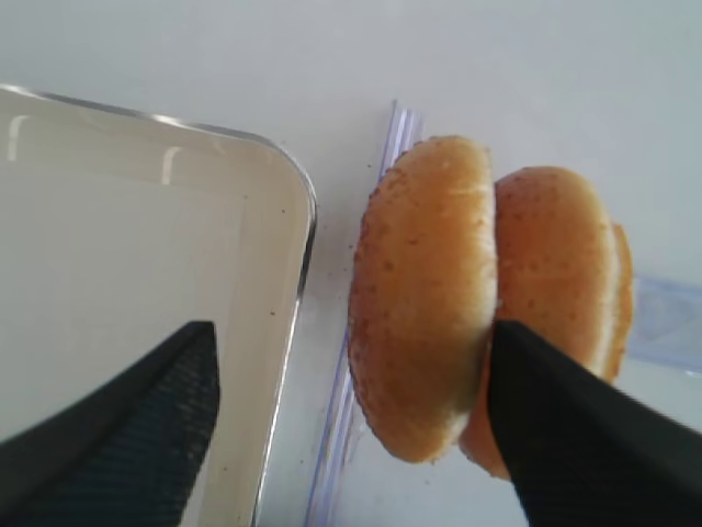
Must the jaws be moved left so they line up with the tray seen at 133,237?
Yep.
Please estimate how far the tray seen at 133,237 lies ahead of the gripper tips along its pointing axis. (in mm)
105
